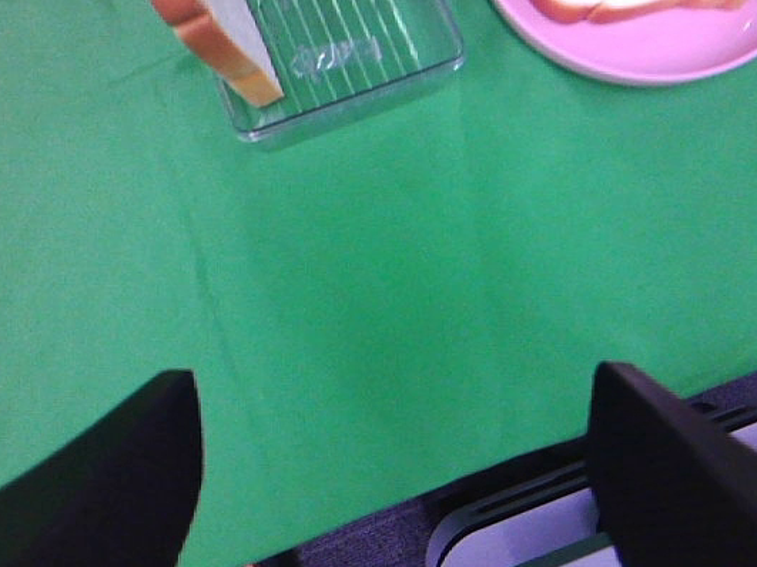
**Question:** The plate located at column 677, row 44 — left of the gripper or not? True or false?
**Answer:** false

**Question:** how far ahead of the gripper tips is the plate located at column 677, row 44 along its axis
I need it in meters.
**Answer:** 0.336

